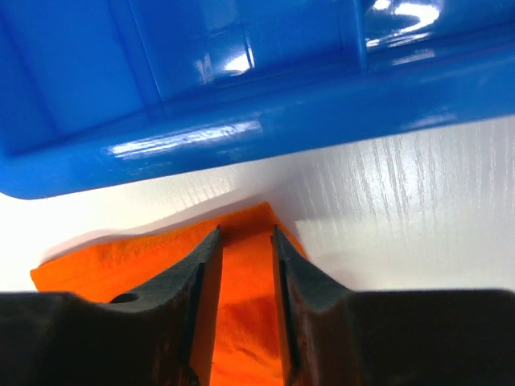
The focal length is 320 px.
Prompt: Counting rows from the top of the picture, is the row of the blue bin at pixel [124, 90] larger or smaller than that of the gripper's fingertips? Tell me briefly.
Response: The row number is smaller for the blue bin at pixel [124, 90].

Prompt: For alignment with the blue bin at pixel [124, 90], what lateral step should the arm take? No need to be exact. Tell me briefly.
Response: Just about 5 cm left.

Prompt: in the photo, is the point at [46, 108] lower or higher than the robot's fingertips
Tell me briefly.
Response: The point at [46, 108] is higher in the photo.

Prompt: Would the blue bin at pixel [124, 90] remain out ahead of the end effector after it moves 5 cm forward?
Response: No.

